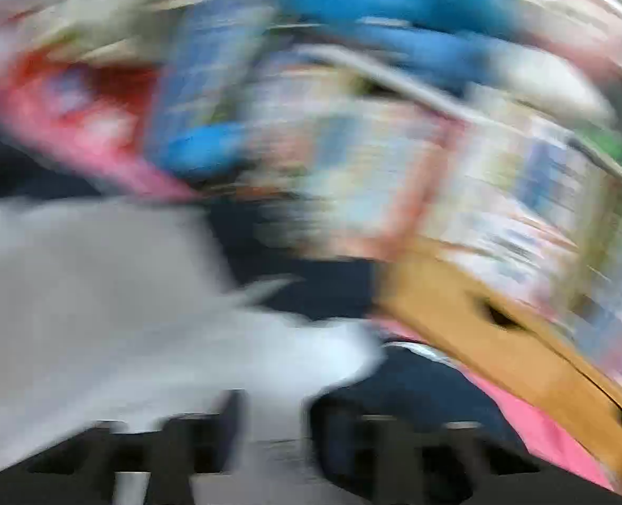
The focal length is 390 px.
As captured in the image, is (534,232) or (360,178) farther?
(360,178)

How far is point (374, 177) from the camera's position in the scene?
0.46 m

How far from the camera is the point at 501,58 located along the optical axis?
409 millimetres

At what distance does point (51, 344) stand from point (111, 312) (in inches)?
1.68

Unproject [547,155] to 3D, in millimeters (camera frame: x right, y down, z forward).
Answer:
(288, -127, 415)

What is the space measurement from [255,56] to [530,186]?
0.36 meters

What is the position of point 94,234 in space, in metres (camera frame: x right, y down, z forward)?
(-0.149, -0.016, 0.247)

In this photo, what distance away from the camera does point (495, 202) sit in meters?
0.39

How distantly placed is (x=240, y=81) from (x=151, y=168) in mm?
152

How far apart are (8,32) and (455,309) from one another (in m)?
0.83

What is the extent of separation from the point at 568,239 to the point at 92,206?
0.51 metres

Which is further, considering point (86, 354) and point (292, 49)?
point (292, 49)

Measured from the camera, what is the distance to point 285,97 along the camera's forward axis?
458mm

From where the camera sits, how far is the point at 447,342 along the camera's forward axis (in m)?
0.41

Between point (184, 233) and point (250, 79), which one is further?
point (250, 79)

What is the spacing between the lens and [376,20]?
1.373 ft

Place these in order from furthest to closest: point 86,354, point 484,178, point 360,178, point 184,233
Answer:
1. point 360,178
2. point 484,178
3. point 184,233
4. point 86,354

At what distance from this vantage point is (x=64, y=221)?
244 millimetres

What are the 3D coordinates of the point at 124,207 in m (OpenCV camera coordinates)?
(-0.149, -0.040, 0.296)

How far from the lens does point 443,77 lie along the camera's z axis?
1.396ft

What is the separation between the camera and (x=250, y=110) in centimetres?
46.4

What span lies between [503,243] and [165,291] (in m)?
0.34

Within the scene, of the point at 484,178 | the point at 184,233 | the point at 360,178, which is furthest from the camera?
the point at 360,178
